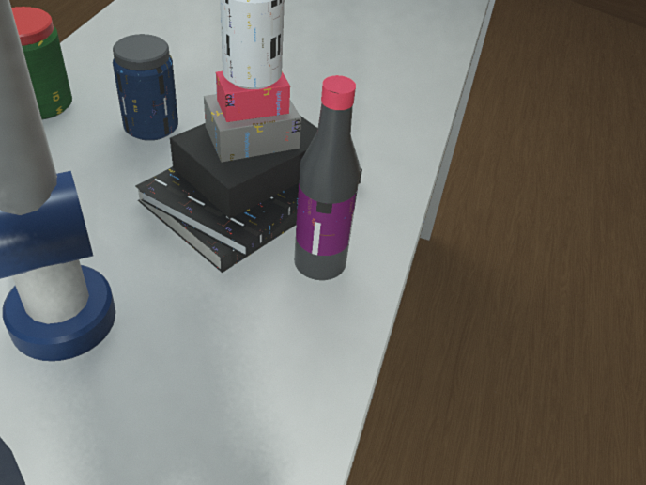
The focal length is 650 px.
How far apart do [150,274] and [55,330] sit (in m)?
0.128

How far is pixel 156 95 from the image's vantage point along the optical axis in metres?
0.821

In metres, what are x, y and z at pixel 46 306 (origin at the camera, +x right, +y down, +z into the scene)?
(-0.254, 0.059, 0.593)

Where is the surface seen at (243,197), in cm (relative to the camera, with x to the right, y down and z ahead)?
(-8.8, -4.9, 71.5)

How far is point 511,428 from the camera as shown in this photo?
1.389m

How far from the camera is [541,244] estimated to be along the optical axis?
5.882ft

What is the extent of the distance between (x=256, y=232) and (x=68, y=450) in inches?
11.17

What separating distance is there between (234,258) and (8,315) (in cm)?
23.1

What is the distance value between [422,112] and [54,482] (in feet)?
2.270

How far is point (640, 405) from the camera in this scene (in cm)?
145.3

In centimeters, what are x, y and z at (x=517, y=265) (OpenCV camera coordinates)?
(51.8, 6.1, 173.0)

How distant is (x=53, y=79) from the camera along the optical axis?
33.67 inches

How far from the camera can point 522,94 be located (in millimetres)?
2335

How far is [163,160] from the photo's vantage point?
2.774 feet

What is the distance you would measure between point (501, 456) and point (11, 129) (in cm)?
116.9

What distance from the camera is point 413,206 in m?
0.820

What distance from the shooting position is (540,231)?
6.004 feet

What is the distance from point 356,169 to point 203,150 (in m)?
0.197
